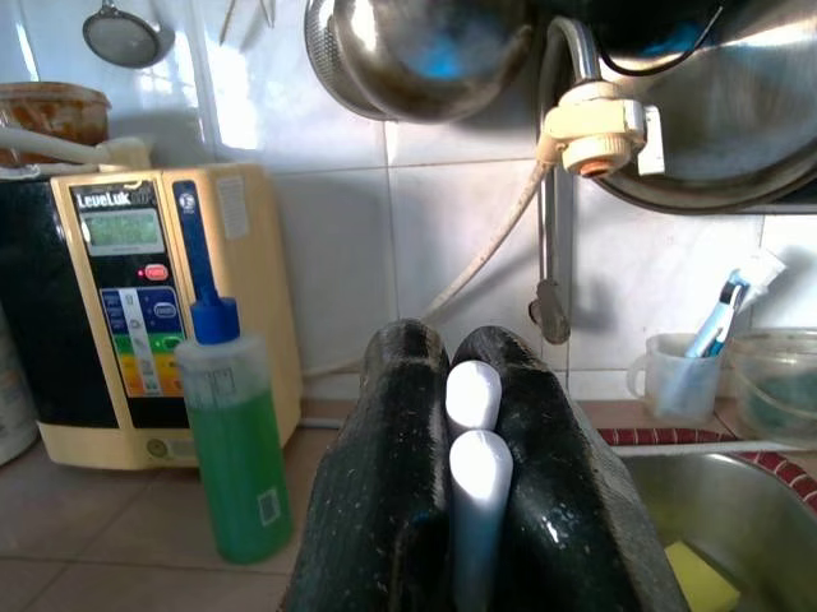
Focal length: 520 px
Operator: Using the camera axes x right, y down, z forward, what are the x, y, z coordinates of the yellow sponge in metres?
Robot: (0.281, 0.275, 0.485)
Operator: Where is the green soap bottle located with respect to the camera? Answer as x, y, z in metres, with axes x right, y down, z forward.
Robot: (-0.128, 0.041, 0.347)
